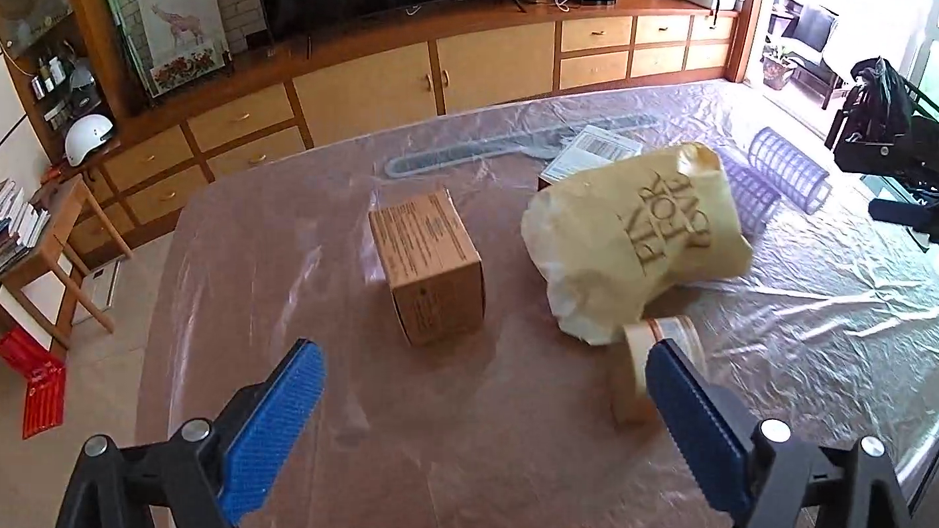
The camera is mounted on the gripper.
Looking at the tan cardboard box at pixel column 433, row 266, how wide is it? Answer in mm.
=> Roughly 43 mm.
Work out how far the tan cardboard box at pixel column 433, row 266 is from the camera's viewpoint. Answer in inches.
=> Looks like 7.3 in.
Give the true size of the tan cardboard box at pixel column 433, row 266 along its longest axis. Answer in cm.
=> About 7.5 cm, I think.
